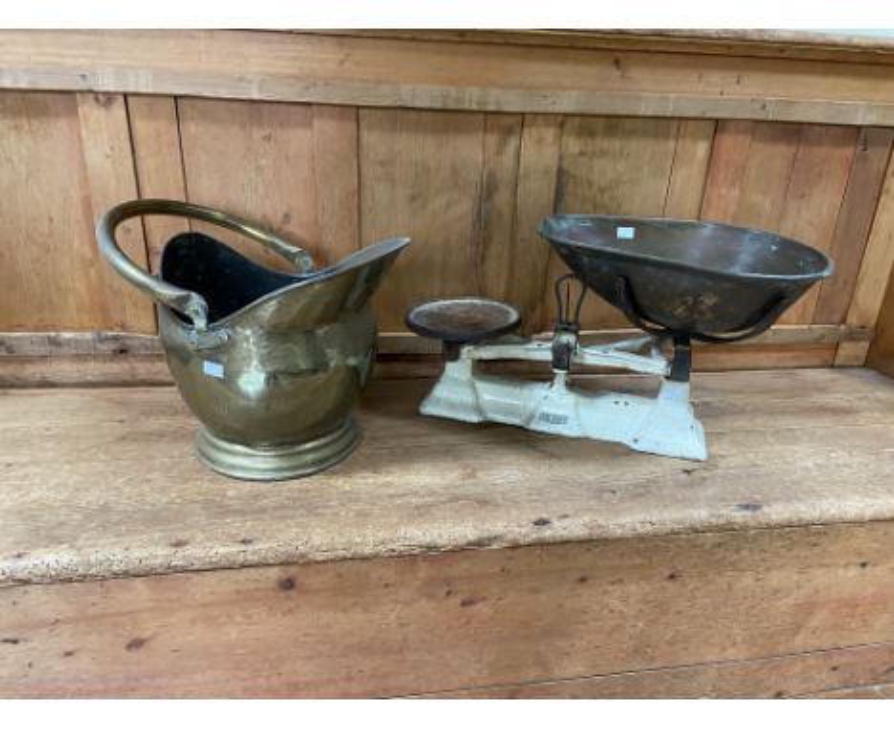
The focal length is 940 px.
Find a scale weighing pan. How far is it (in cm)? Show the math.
Location: (686, 272)
Opposite edges: (541, 234), (828, 276)
Size in pixels = sqrt((828 - 541)^2 + (276 - 234)^2) = 290 px
Actual size: about 34.8 cm
Depth = focal length * actual size / size in pixels = 940 * 34.8 / 290 = 112.8 cm
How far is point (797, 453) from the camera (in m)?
1.23
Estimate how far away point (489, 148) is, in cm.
128.5
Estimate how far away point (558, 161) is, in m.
1.30
